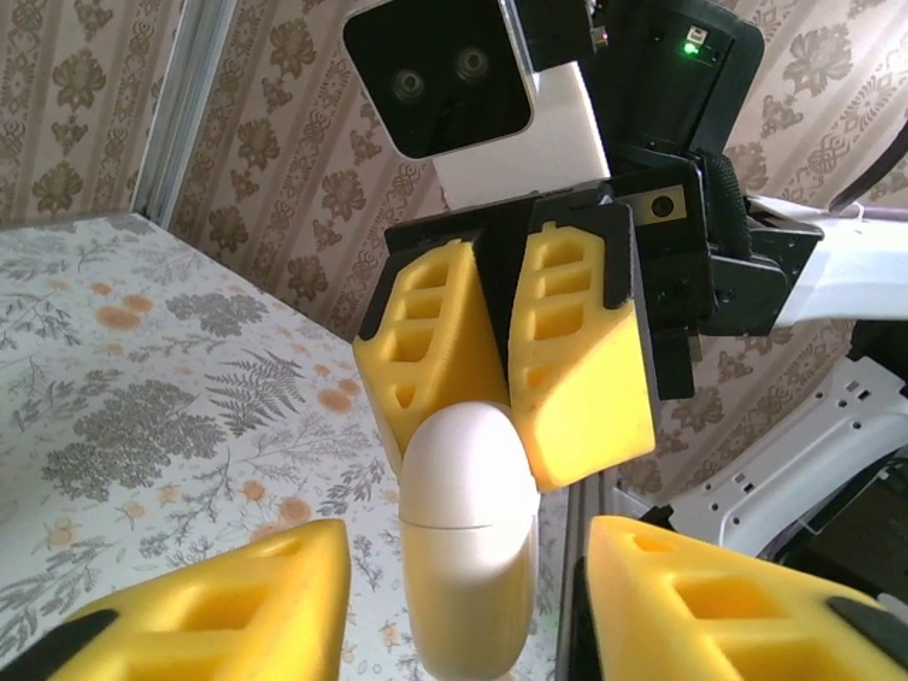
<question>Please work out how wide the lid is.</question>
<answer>roughly 0.021m</answer>
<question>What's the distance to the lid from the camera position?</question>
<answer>roughly 0.083m</answer>
